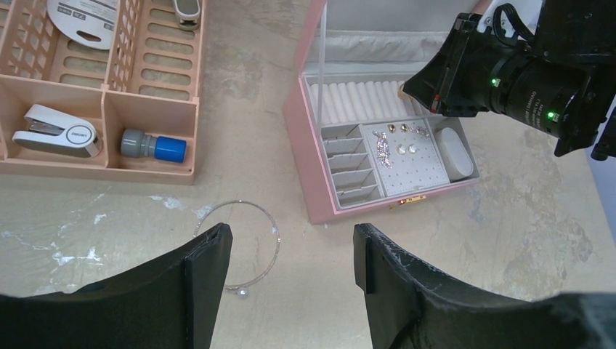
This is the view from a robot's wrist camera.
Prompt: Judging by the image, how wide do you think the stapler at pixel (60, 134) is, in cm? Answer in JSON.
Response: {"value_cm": 4.0}

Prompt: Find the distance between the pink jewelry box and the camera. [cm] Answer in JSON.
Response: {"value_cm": 38.0}

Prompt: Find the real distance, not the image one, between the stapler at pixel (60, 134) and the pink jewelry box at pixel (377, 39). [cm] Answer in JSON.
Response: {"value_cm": 35.4}

